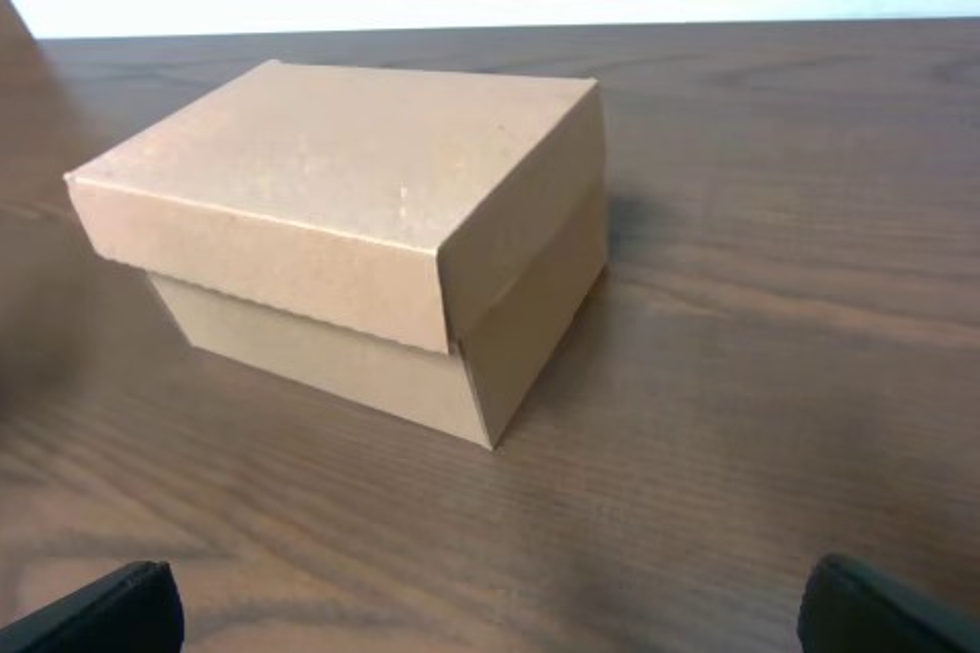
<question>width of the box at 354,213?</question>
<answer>About 0.16 m.</answer>
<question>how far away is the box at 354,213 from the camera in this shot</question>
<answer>About 0.23 m.</answer>
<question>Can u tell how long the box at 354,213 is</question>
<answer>About 0.24 m.</answer>
